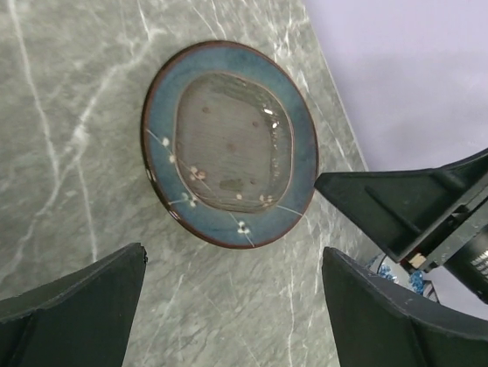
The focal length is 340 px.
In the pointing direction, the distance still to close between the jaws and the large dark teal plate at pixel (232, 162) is 7.7 inches.
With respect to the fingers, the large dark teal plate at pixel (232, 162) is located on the left.
